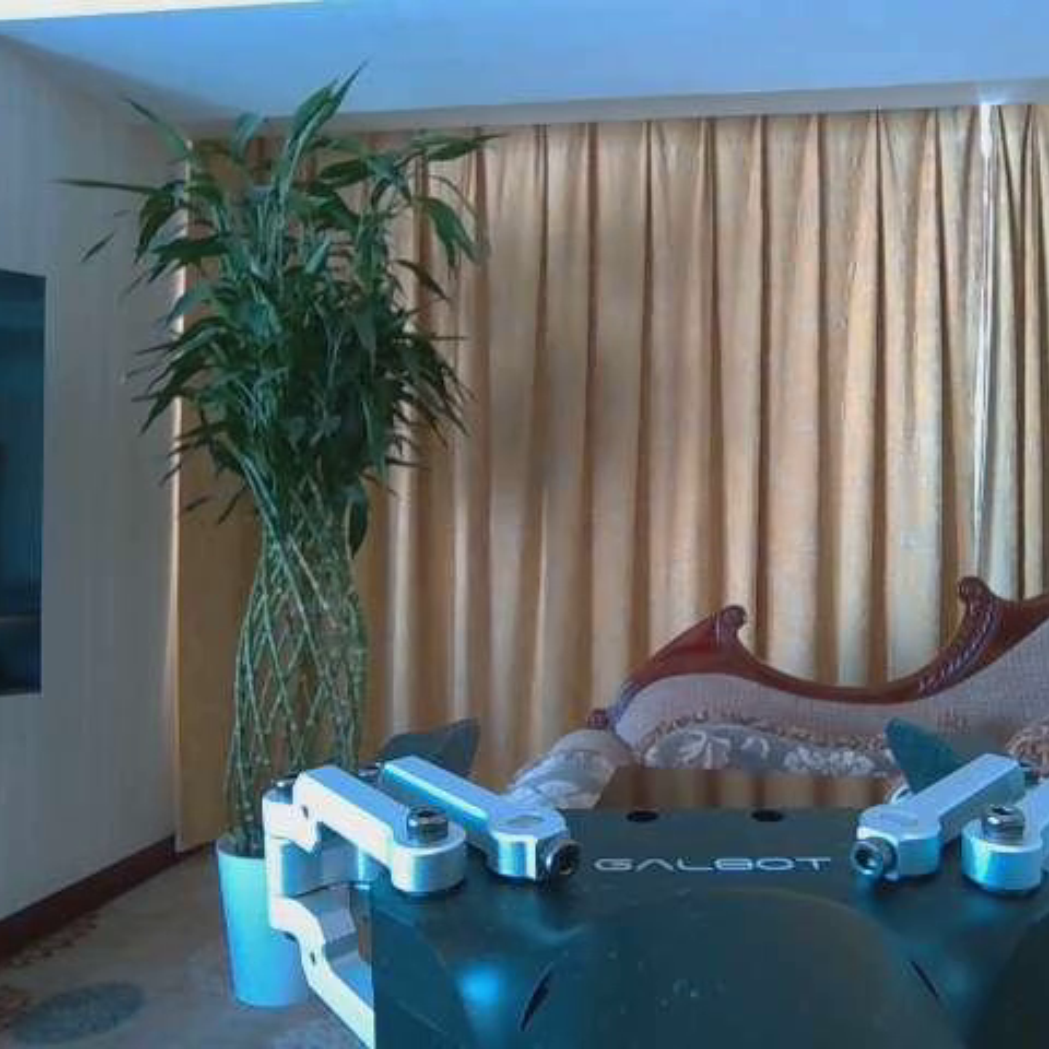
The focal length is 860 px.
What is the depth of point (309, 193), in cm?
206.4
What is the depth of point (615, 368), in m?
2.643
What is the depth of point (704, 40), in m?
2.103
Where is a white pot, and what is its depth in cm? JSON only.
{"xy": [267, 971], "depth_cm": 191.3}
